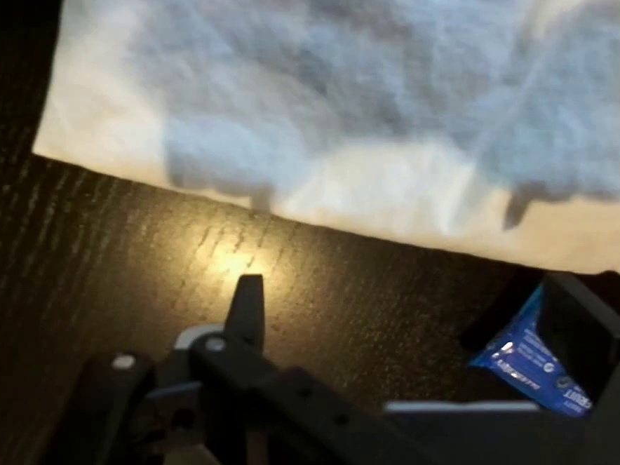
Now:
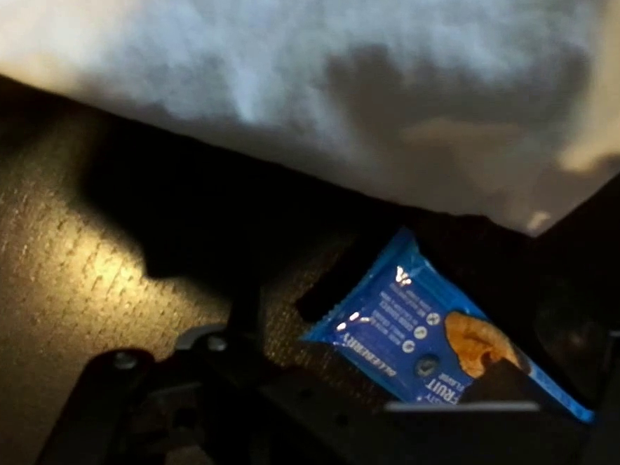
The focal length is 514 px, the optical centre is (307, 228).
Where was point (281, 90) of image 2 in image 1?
[468, 212]
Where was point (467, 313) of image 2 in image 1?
hidden
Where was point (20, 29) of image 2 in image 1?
[305, 194]
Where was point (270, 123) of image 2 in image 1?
[461, 233]
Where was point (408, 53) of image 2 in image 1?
[561, 184]
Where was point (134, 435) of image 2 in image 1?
on the gripper
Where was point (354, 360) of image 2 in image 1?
[506, 378]
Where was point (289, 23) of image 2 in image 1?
[474, 169]
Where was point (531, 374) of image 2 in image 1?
out of view
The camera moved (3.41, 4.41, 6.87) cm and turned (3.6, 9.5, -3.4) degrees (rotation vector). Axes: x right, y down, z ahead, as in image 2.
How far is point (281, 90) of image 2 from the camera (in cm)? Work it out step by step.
Match in image 1: (468, 212)
Lens distortion: small
Without the rotation = (468, 212) rotated by (-3.6, -9.5, 3.4) degrees = (378, 251)
Parallax in y = 251 − 90 = 161 px
Pixels from centre = 251 − 228 = 23 px
Depth = (focal length × move down − pixels from centre × move ahead) / parallax = (514 × 4.41 − 23 × 6.87) / 161 = (2266.74 − 158.01) / 161 = 2108.73 / 161 = 13.1 cm
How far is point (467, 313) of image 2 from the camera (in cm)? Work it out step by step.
Match in image 1: hidden, so can't triangulate
Depth ≈ 18.0 cm
